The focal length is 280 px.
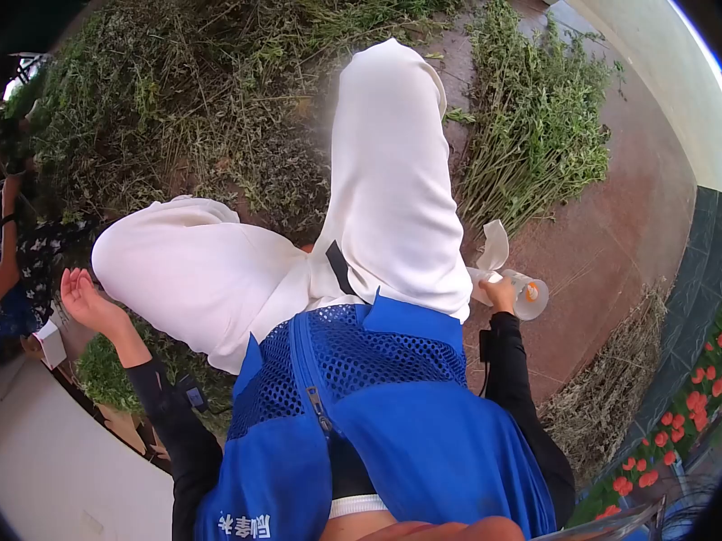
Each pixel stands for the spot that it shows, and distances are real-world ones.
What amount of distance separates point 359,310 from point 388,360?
3.09 inches

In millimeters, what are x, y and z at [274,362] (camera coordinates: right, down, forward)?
(-89, 95, 266)

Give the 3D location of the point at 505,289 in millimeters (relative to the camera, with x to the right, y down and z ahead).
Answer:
(324, 41, 561)

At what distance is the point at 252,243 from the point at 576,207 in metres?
0.982

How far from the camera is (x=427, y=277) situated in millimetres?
327

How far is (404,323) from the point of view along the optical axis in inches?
12.34

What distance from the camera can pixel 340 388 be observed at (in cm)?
22.4

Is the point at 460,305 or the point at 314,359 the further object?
the point at 460,305

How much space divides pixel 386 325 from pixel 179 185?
818mm

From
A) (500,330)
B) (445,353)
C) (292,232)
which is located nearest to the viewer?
(445,353)

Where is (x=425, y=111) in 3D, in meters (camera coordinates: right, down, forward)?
(0.062, -0.152, 0.229)

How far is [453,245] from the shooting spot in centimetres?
33.9

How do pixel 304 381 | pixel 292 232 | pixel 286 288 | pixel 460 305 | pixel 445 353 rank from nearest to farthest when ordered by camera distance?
pixel 304 381 → pixel 445 353 → pixel 460 305 → pixel 286 288 → pixel 292 232

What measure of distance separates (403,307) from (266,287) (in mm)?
223

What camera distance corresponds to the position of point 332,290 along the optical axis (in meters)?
0.423

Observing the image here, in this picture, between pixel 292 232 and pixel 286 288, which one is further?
pixel 292 232

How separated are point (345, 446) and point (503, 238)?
24.22 inches

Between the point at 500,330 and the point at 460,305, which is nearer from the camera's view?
the point at 460,305

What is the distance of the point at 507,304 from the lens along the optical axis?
0.527 metres

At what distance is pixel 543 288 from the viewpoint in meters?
0.650

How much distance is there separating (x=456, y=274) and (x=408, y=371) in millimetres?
180

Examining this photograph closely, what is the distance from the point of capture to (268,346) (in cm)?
29.6

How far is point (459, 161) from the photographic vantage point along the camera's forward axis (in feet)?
2.283
